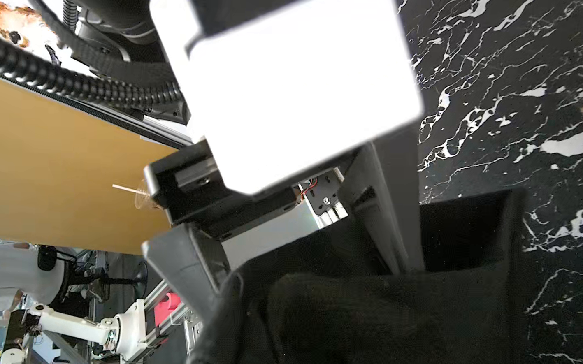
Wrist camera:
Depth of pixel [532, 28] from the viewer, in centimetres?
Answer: 41.6 cm
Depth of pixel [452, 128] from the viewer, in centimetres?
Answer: 44.5 cm
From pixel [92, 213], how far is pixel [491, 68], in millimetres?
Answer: 1224 mm
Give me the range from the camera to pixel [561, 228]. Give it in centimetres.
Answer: 34.4 cm
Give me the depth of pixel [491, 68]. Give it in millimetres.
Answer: 433 mm
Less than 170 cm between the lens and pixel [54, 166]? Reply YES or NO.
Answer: YES
